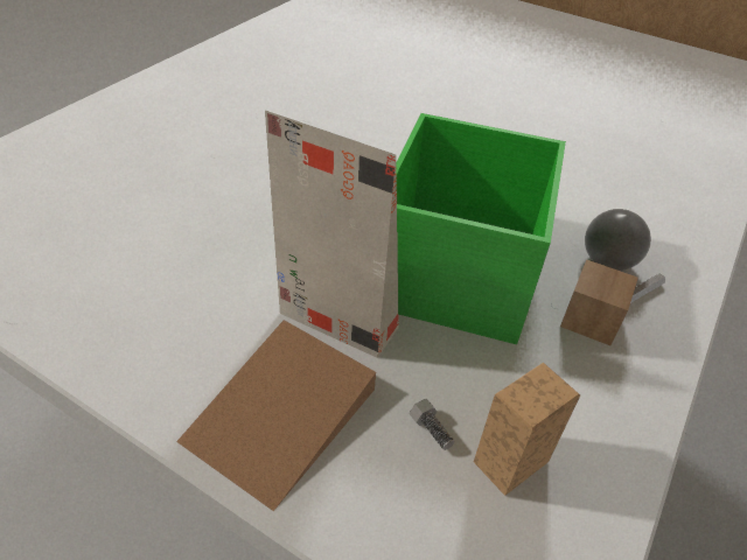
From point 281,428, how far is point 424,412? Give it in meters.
0.076

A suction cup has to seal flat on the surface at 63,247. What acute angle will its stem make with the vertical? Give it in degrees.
0

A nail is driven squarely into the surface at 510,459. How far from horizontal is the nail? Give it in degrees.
0

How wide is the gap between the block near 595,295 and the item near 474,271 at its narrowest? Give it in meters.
0.024

